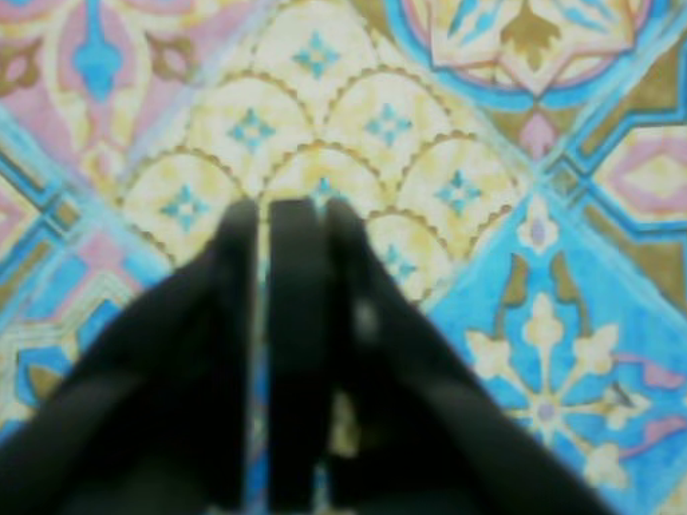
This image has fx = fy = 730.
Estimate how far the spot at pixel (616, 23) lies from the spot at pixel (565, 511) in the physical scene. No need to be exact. 19 centimetres
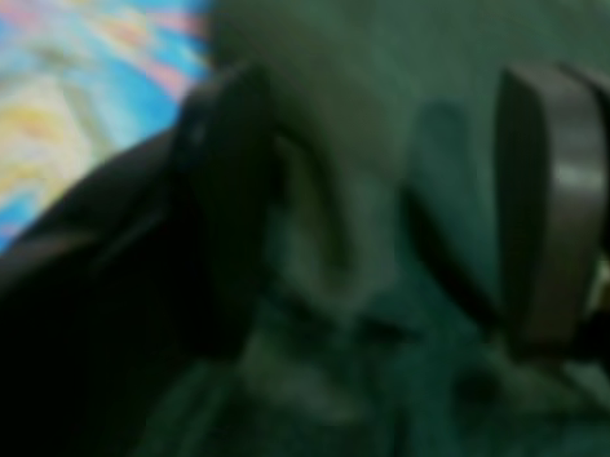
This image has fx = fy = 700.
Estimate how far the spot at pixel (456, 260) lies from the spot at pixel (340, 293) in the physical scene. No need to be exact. 3 centimetres
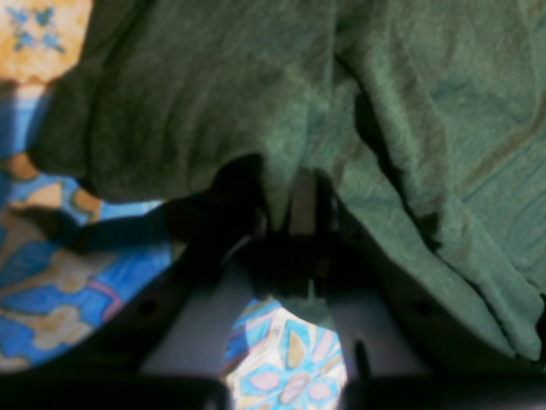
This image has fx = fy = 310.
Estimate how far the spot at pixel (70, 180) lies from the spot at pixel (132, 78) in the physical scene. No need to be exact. 3 centimetres
